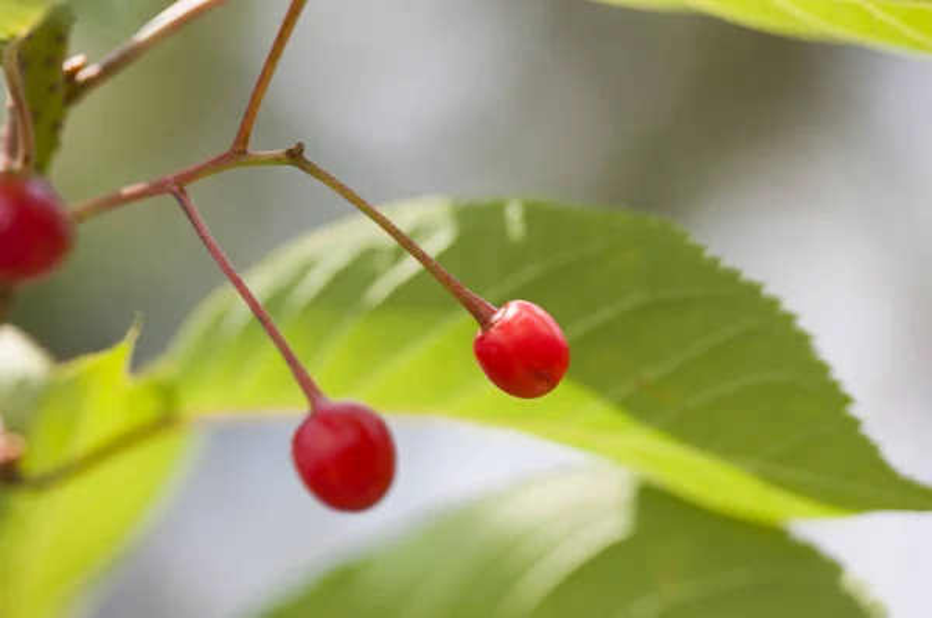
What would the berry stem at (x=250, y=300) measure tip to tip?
0.021 metres
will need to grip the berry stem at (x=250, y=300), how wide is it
0.001 metres
